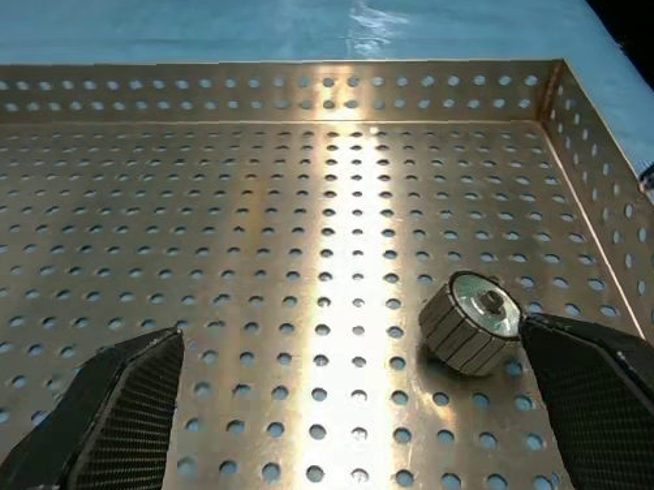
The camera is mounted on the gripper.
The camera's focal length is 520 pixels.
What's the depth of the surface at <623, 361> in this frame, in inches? Roughly 3.0 in.
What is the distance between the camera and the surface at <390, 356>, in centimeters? Approximately 20.1 cm.
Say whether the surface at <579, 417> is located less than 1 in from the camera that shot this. no
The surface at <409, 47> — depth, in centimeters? About 38.4 cm.
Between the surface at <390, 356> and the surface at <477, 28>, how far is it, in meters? Just about 0.311 m.
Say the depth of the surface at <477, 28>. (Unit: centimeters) 40.9 cm or so.
